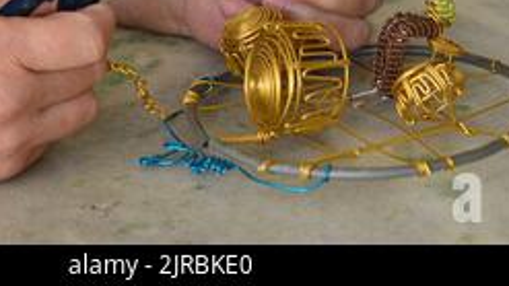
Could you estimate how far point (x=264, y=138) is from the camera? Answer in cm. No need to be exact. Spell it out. One hundred forty centimetres.
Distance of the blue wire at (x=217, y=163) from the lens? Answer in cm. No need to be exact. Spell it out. One hundred thirty-eight centimetres.
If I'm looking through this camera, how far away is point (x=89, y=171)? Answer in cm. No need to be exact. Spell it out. One hundred forty centimetres.
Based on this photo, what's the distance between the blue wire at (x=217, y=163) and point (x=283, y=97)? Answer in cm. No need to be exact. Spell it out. Six centimetres.
